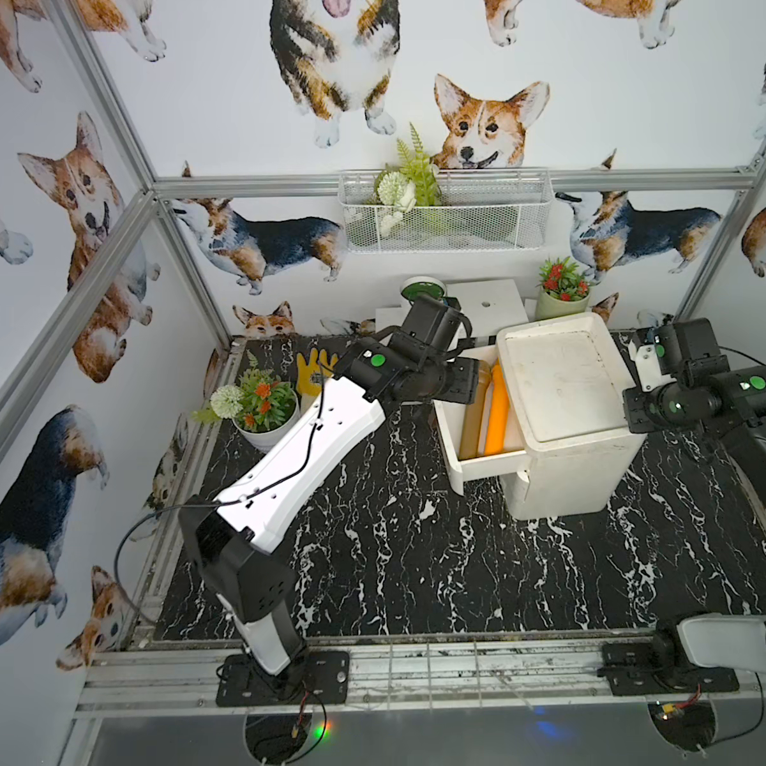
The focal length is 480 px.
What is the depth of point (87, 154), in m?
0.786
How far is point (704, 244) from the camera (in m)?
1.088
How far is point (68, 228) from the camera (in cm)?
73.8
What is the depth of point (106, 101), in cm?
80.3
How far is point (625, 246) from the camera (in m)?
1.092
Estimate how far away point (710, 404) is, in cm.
50.0
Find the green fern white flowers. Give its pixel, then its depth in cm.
(413, 179), 82.6 cm
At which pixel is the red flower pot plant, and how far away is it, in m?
(563, 288), 0.947 m
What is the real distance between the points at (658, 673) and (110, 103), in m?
1.279
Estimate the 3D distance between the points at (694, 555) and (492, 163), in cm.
83.7
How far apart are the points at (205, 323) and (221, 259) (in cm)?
17.8
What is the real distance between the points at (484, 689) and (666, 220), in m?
0.979
